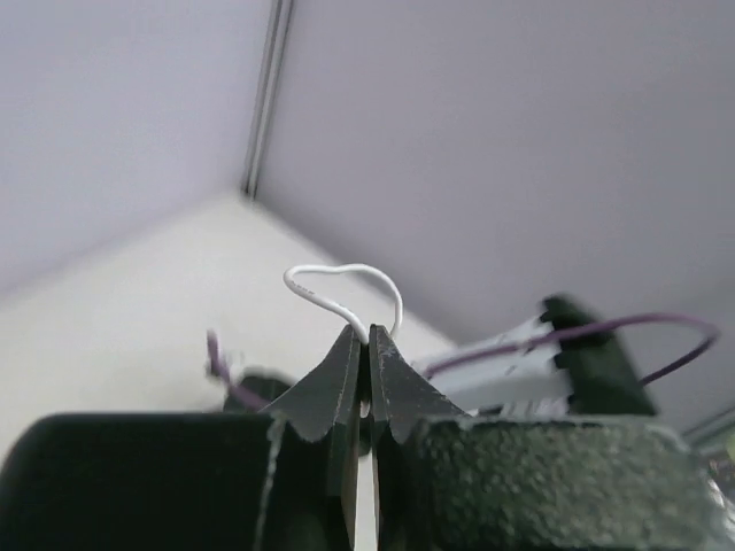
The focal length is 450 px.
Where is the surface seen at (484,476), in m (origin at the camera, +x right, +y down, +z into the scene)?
(0.008, 0.013, 0.030)

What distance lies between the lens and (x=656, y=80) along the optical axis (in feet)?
1.945

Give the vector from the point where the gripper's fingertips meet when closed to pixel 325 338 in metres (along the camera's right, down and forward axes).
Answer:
(-0.083, 0.087, 0.702)

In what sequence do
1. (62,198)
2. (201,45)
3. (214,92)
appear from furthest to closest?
(214,92)
(201,45)
(62,198)

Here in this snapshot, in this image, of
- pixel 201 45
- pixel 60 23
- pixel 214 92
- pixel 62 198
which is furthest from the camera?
pixel 214 92

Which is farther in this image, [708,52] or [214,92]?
[214,92]

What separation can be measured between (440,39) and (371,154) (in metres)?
0.237

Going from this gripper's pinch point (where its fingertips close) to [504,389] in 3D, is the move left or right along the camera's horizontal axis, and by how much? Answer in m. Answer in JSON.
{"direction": "right", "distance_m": 0.123}

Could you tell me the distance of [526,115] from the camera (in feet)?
2.279

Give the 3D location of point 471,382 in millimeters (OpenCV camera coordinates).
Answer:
(94, 93, 417)

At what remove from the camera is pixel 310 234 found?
3.402 feet

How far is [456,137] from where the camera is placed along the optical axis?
76.6 cm

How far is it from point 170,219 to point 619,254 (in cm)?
81.6

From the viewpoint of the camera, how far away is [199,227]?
3.140 feet

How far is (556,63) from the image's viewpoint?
0.641m

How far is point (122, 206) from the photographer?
75.7 centimetres

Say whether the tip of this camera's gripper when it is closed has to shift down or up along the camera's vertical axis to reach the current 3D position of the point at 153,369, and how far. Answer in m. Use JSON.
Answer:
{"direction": "down", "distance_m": 0.118}

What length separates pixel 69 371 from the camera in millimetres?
657

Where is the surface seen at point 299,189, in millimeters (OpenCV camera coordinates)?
(-157, -204, 994)

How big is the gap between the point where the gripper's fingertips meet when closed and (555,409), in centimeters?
32.0

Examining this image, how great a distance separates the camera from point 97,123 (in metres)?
0.630

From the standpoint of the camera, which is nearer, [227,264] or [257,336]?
[257,336]

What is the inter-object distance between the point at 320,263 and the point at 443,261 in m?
0.276

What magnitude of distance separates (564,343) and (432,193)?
50.1 cm

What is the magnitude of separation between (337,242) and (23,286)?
1.867 ft

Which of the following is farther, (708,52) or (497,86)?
(497,86)

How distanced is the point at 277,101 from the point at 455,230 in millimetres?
444
